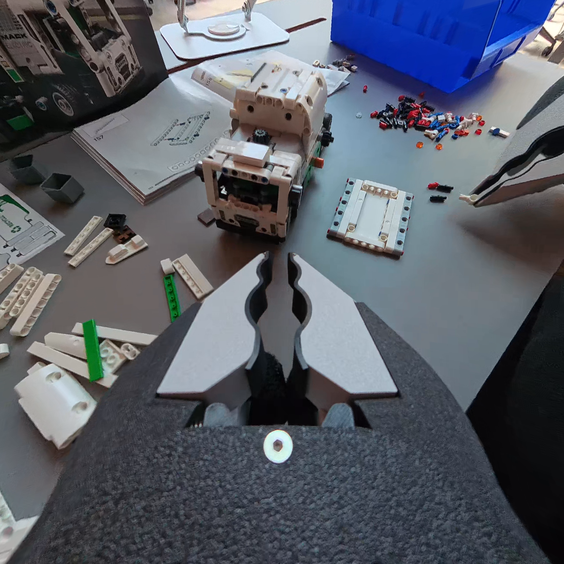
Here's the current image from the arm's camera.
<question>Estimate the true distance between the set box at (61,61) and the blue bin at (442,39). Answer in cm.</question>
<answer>Roughly 50 cm in a straight line.</answer>
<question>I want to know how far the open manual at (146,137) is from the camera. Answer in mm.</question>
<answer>The depth is 306 mm.</answer>
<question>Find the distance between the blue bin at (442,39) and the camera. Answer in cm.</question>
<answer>The blue bin at (442,39) sits about 34 cm away.</answer>
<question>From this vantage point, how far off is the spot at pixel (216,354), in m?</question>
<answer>0.07 m or so.</answer>
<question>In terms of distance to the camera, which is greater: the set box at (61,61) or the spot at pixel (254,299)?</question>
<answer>The set box at (61,61), it's more distant.</answer>
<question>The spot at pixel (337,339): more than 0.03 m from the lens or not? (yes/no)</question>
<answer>yes</answer>
